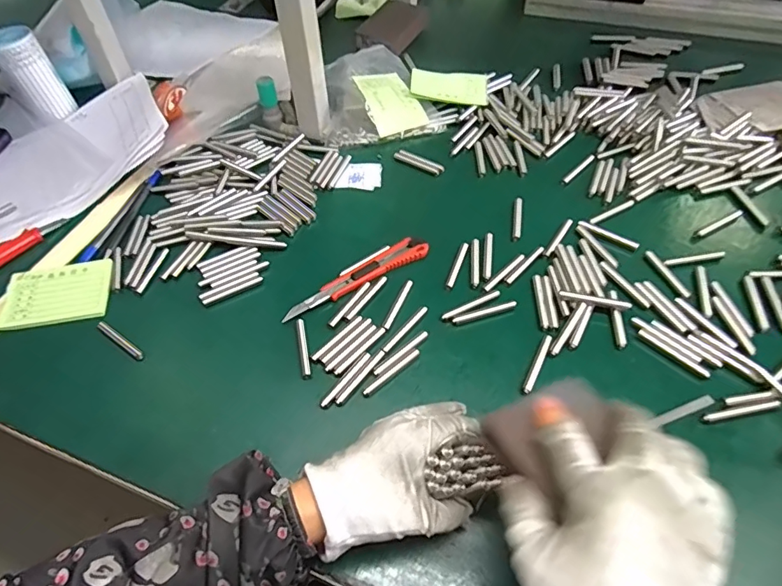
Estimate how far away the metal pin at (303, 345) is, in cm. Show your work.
Edge pixels: (299, 319), (307, 378)
True size parallel to the image plane ≈ 5.1 cm
Size in pixels = sqrt((307 - 299)^2 + (378 - 319)^2) = 60 px
Focal length ≈ 490 px
Depth = focal length * true size / size in pixels = 490 * 5.1 / 60 = 41.6 cm
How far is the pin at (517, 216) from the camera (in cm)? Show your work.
Edge pixels: (518, 197), (516, 240)
True size parallel to the image plane ≈ 4.4 cm
Size in pixels = sqrt((518 - 516)^2 + (240 - 197)^2) = 43 px
Depth = focal length * true size / size in pixels = 490 * 4.4 / 43 = 50.1 cm
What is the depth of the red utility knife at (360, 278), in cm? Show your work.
Edge pixels: (285, 315), (428, 245)
True size parallel to the image plane ≈ 14.7 cm
Size in pixels = sqrt((428 - 285)^2 + (315 - 245)^2) = 159 px
Depth = focal length * true size / size in pixels = 490 * 14.7 / 159 = 45.3 cm
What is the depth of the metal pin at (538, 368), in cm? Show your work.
Edge pixels: (548, 334), (525, 393)
True size parallel to the image plane ≈ 5.1 cm
Size in pixels = sqrt((548 - 525)^2 + (393 - 334)^2) = 63 px
Depth = focal length * true size / size in pixels = 490 * 5.1 / 63 = 39.7 cm
